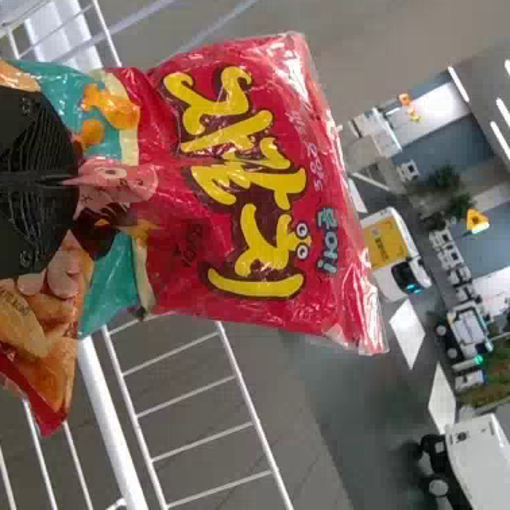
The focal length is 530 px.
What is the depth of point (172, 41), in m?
1.55
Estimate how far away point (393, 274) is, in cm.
439.1
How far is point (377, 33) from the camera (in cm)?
144.0
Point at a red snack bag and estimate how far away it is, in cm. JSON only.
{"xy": [239, 219], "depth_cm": 20.9}
